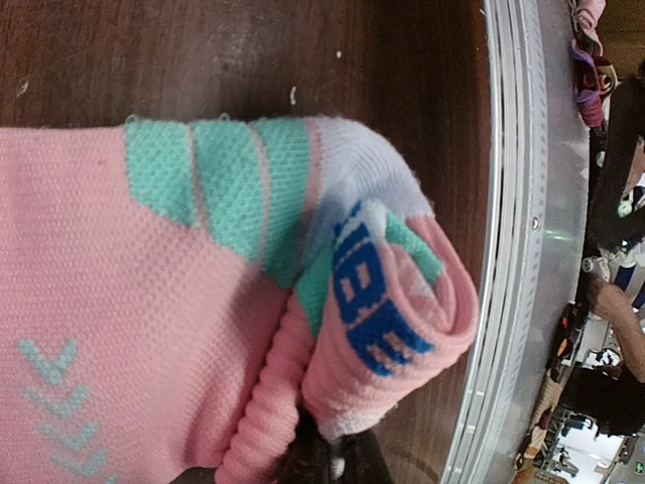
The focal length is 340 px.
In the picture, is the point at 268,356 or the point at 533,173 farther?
the point at 533,173

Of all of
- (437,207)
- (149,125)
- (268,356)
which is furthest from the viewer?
(437,207)

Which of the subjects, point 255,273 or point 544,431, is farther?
point 544,431

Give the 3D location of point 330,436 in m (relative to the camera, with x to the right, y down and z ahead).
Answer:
(0.000, 0.044, 0.073)

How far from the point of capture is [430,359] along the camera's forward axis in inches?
2.48

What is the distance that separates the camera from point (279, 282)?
0.076 metres

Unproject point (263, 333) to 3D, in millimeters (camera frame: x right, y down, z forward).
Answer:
(-16, 19, 76)

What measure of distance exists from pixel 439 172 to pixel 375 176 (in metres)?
0.064

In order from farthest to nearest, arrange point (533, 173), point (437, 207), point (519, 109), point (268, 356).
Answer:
point (533, 173), point (519, 109), point (437, 207), point (268, 356)

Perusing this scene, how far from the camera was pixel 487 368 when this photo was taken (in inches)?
8.91

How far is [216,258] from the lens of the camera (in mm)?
64

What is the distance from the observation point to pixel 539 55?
22.8cm

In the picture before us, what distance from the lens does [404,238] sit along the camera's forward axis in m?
0.078

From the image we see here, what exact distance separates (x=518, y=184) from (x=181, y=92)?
0.721 ft

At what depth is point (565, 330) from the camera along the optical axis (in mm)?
439

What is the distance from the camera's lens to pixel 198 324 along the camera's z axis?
0.212 ft

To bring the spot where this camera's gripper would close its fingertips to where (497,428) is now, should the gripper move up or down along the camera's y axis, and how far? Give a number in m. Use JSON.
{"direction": "down", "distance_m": 0.128}

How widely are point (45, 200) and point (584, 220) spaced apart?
2.292 feet

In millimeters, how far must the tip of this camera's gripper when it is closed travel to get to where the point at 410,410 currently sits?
79

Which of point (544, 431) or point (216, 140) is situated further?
point (544, 431)

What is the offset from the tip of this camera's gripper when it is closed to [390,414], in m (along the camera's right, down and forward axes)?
(0.026, 0.022, 0.050)

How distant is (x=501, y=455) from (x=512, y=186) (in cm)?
36.7

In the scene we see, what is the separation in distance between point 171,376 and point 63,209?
0.040 meters

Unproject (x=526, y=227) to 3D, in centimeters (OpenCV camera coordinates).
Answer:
(14.5, -1.8, 22.4)

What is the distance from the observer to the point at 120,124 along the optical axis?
0.189 feet

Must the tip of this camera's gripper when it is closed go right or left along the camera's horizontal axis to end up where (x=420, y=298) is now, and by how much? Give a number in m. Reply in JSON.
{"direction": "right", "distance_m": 0.018}

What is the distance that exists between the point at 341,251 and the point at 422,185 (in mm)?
72
